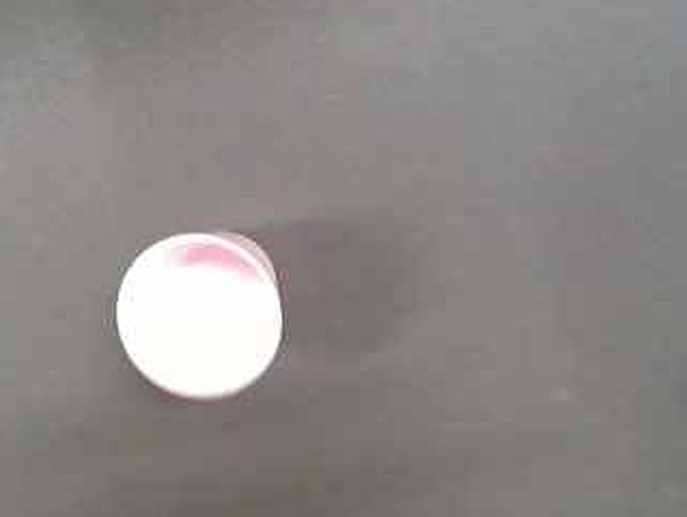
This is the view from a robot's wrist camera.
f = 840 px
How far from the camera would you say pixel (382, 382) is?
around 47.2 cm

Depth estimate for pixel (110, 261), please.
around 46.5 cm

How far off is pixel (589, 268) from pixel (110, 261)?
around 26.4 cm

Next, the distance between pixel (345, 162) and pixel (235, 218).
around 6.7 cm

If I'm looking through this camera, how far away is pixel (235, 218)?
around 46.0 cm

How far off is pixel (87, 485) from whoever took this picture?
around 48.4 cm

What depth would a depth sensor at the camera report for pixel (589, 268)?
around 46.1 cm

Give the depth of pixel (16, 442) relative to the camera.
around 48.1 cm

